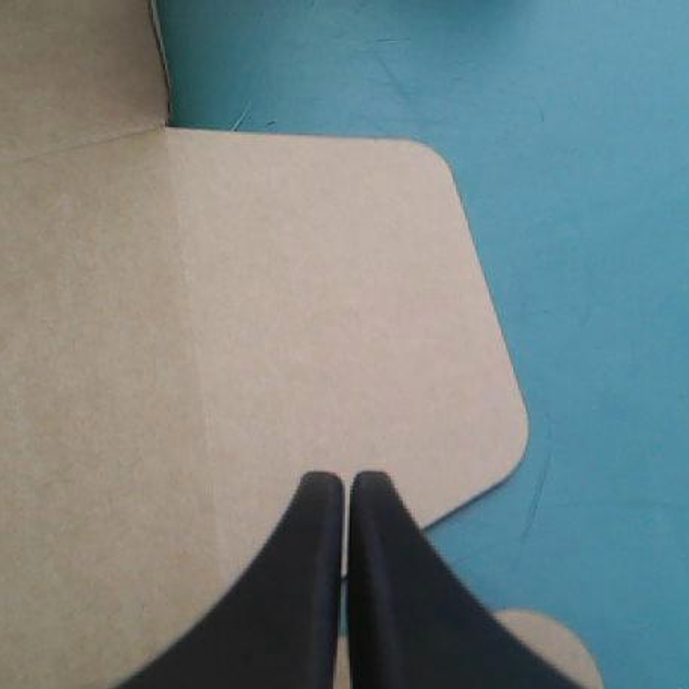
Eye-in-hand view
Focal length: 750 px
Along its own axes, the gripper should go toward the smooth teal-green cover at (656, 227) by 10.6 cm right and 1.5 cm up.
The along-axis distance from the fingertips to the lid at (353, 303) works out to 13.1 cm.
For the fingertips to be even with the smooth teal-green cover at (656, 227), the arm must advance 14.8 cm.
